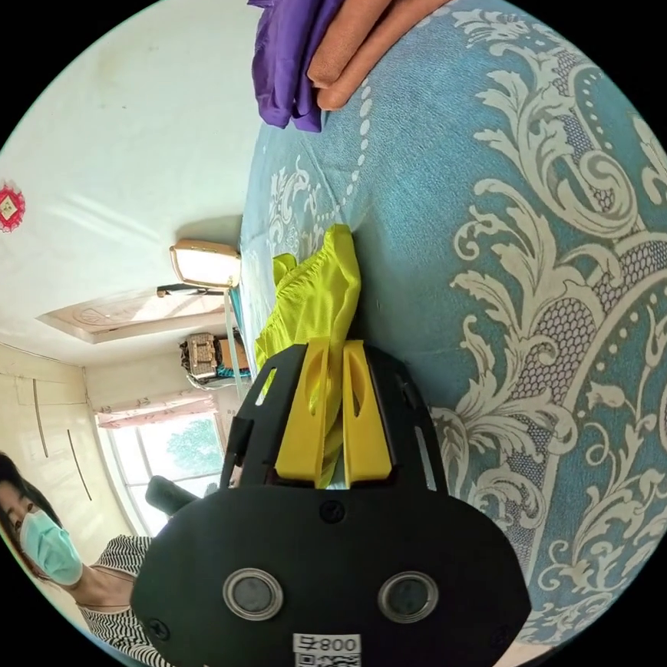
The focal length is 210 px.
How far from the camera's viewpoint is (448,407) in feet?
0.444

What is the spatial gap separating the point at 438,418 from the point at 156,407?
14.477ft

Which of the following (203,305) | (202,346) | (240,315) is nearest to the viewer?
(240,315)

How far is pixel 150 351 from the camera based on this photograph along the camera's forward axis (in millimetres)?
2814

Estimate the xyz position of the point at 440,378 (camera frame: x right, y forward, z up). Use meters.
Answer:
(0.077, 0.141, -0.032)

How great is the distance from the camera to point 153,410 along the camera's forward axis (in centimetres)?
288.2

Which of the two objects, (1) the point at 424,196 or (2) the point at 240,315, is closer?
(1) the point at 424,196

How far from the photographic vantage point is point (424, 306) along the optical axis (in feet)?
0.487

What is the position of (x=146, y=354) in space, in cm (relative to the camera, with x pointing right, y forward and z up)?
(-321.9, 284.0, -30.8)

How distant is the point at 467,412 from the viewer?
4.77 inches

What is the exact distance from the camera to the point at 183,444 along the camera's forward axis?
3145mm

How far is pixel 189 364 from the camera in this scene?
8.578 ft

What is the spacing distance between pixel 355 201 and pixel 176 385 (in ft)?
13.877

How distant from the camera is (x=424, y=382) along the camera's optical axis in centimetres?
15.6

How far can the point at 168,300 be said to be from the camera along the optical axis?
177.7 centimetres

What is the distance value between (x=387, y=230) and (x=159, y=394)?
4398 millimetres

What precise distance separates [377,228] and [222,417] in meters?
4.205

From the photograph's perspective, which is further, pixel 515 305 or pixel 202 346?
pixel 202 346

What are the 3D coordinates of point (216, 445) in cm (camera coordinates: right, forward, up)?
(-226.4, 342.9, -213.0)

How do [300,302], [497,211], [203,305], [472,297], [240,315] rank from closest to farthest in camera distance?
[497,211]
[472,297]
[300,302]
[240,315]
[203,305]

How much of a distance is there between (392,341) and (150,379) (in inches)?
173.58

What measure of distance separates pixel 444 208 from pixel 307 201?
260 mm

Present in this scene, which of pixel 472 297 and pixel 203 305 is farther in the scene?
pixel 203 305
